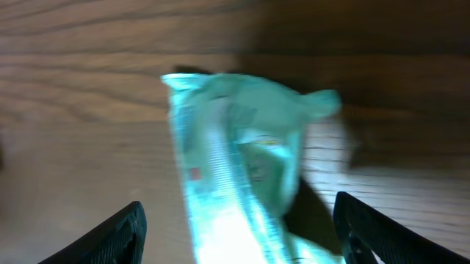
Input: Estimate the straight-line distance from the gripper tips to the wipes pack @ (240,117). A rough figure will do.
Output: Approximately 0.04 meters
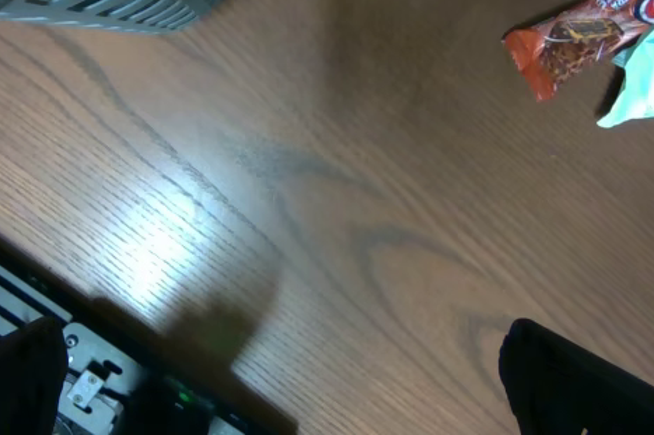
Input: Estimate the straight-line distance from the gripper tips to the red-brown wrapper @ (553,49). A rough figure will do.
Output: Approximately 0.31 meters
